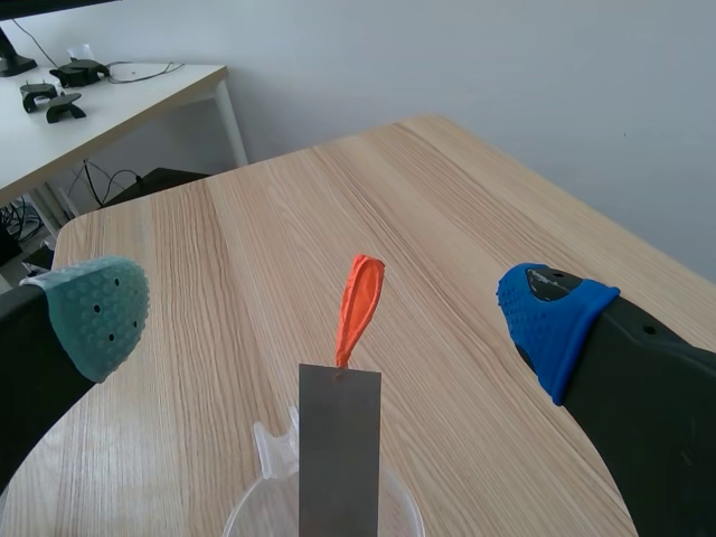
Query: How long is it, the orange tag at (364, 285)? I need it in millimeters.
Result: about 56mm
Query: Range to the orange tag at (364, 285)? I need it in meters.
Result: about 0.223m
